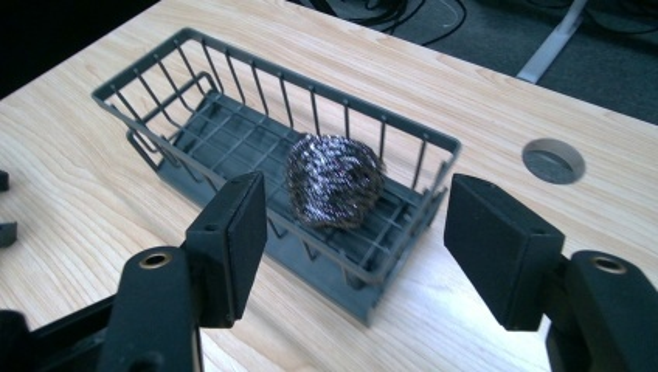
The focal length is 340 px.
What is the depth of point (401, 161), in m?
0.300
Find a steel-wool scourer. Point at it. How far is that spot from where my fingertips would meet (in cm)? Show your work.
Where the fingertips would meet: at (354, 211), depth ~ 11.2 cm
Steel-wool scourer: at (334, 180), depth ~ 18.1 cm
Ahead = object depth - fingertip depth = 18.1 - 11.2 = 6.9 cm
Right of the fingertips ~ -0.5 cm
Down from the fingertips ~ -1.2 cm
Straight-line distance = sqrt(ahead**2 + right**2 + down**2) = sqrt(6.9**2 + (-0.5)**2 + (-1.2)**2) = 7.0 cm
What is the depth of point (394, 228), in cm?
23.2
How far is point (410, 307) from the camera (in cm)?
23.3
